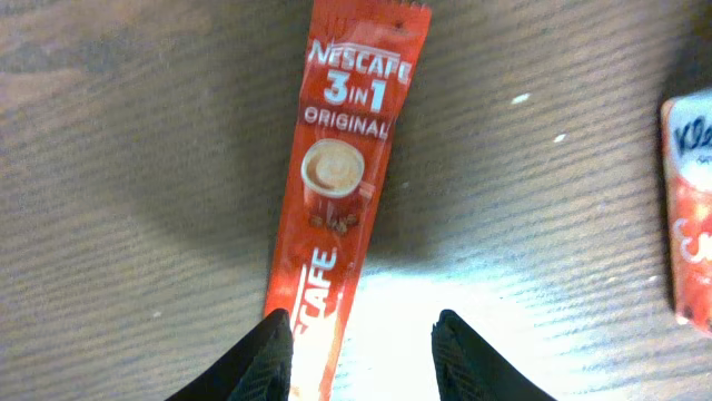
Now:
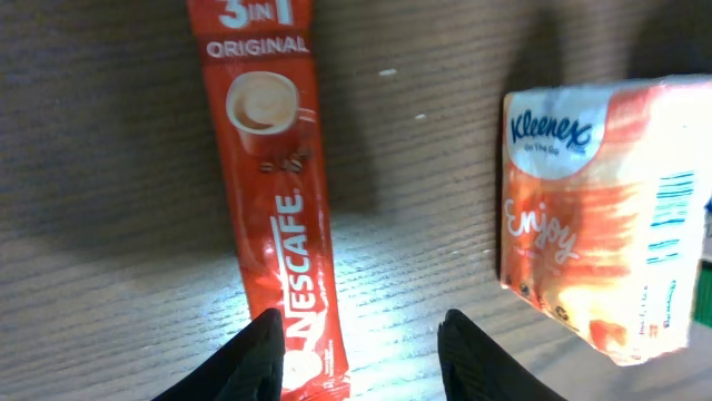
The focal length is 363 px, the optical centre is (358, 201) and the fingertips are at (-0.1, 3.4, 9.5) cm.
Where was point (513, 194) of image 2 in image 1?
[685, 213]
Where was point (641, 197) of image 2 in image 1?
out of view
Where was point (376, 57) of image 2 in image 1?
[508, 84]
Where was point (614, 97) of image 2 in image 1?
out of view
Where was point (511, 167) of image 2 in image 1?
[679, 183]
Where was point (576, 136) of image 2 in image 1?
out of view
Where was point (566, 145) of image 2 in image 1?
out of view
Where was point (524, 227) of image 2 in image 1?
[706, 252]
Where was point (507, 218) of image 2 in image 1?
[680, 241]
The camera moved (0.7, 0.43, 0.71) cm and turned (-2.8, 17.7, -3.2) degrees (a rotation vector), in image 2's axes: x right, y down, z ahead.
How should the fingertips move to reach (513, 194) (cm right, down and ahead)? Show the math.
In image 1: (685, 213)
Lens distortion: small
With the camera's turn undone = (685, 213) rotated by (2.8, -17.7, 3.2) degrees = (521, 207)
Disparity in y = 207 - 194 = 13 px
Pixels from centre = 207 - 201 = 6 px
Depth = (focal length * move down - pixels from centre * move ahead) / disparity = (363 * 0.43 - 6 * 0.71) / 13 = (156.09 - 4.26) / 13 = 151.83 / 13 = 11.7 cm
Right of the camera = (x - centre x) * depth / focal length = (513 - 358) * 11.7 / 363 = 5.0 cm
Down from the camera = (y - centre y) * depth / focal length = (194 - 201) * 11.7 / 363 = -0.2 cm
Offset = (right, down, depth) - fingertips = (5.0, -0.2, 11.7) - (-0.1, 3.4, 9.5) = (5.1, -3.6, 2.2) cm
Between the fingers? no
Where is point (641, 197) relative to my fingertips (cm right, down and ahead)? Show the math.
In image 1: out of view, so can't triangulate
Estimated depth: about 8.5 cm
Right of the camera = (x - centre x) * depth / focal length = (641 - 358) * 8.5 / 363 = 6.6 cm
Down from the camera = (y - centre y) * depth / focal length = (197 - 201) * 8.5 / 363 = -0.1 cm
Offset = (right, down, depth) - fingertips = (6.6, -0.1, 8.5) - (-0.1, 3.4, 9.5) = (6.7, -3.5, -1.0) cm
Between the fingers? no
